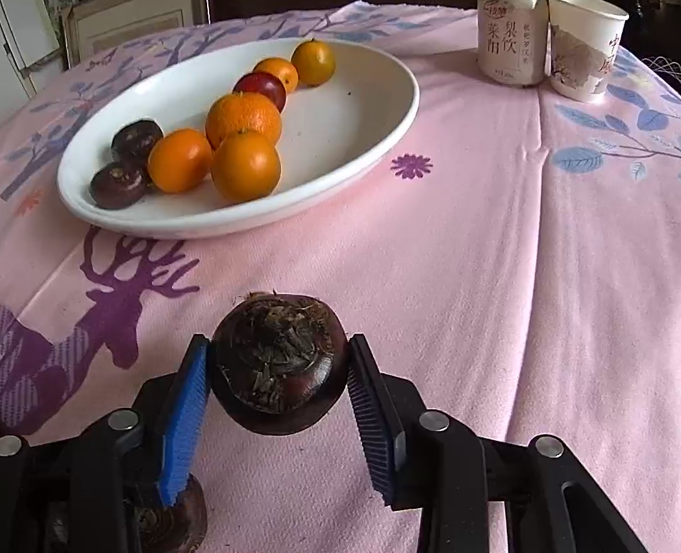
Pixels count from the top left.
The range from the camera to the paper cup located at column 585, row 43 is 231 mm.
Between the surface at column 459, row 434 and the pale drink can located at column 509, row 31, the distance is 317 mm.
Checking the surface at column 459, row 434 against the pale drink can located at column 509, row 31, the farther from the camera turns out to be the pale drink can located at column 509, row 31.
The front-to-back separation from the surface at column 321, row 482 back to the surface at column 134, row 298 is 57 mm.
When the surface at column 55, row 114 and the surface at column 200, row 221 are compared by distance to the camera, the closer is the surface at column 200, row 221.
Of the pair the surface at column 469, row 165 and the surface at column 392, row 36, the one farther out is the surface at column 392, row 36.
